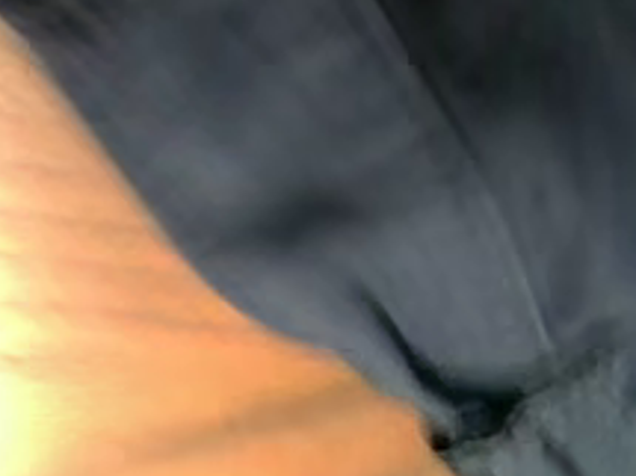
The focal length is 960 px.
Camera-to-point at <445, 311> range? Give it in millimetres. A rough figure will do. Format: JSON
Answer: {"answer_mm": 199}
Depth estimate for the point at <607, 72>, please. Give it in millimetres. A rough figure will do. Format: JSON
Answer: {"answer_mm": 187}
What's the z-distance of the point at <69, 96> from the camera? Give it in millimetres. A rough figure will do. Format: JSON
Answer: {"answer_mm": 136}
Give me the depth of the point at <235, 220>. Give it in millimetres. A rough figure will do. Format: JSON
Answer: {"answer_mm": 162}
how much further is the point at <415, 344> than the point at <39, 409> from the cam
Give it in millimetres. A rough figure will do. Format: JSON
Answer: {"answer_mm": 37}
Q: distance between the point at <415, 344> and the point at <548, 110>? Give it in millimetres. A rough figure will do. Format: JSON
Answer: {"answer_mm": 54}
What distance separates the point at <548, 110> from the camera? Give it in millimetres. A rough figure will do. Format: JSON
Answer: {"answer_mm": 184}
